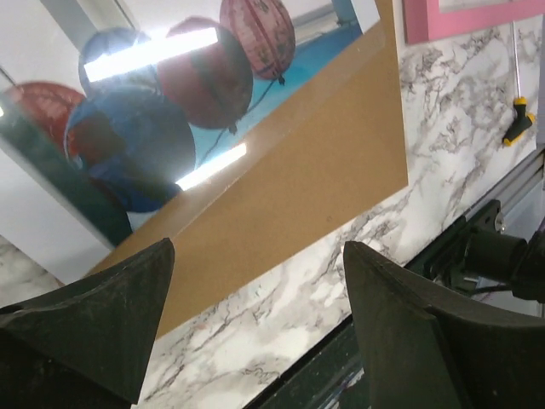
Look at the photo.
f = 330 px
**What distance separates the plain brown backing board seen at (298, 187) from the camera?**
25.5 centimeters

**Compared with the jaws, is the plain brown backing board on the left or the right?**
Right

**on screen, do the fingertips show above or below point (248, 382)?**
Above

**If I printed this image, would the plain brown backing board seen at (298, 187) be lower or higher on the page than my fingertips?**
Higher

